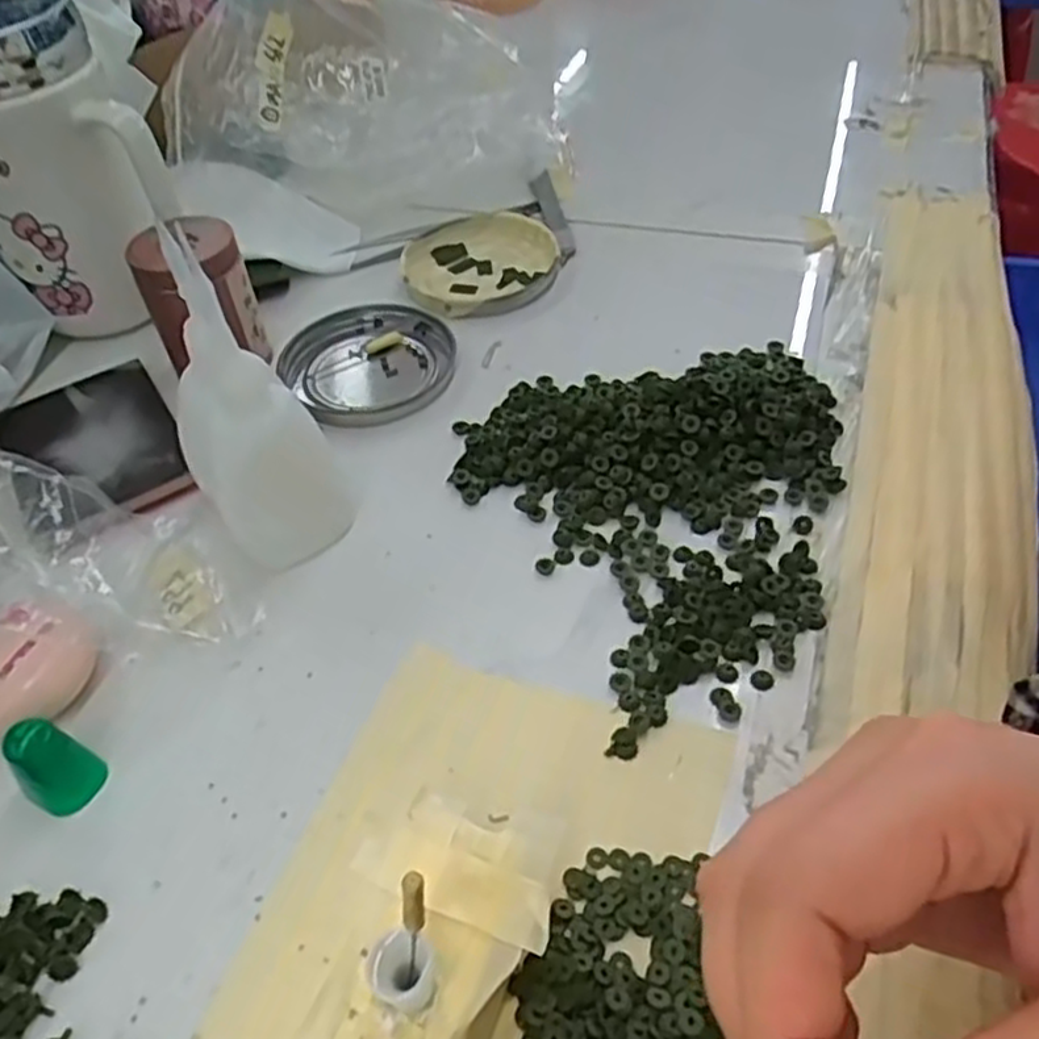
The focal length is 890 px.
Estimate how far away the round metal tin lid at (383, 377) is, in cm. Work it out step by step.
Opposite edges: (275, 365), (455, 365)
Physical size ~ 8.3 cm
Apparent size = 455 - 275 = 180 px
Depth = focal length * physical size / apparent size = 890 * 8.3 / 180 = 41.0 cm
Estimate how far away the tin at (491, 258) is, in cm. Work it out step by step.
Opposite edges: (407, 289), (557, 243)
Physical size ~ 8.1 cm
Apparent size = sqrt((557 - 407)**2 + (289 - 243)**2) = 157 px
Depth = focal length * physical size / apparent size = 890 * 8.1 / 157 = 45.9 cm
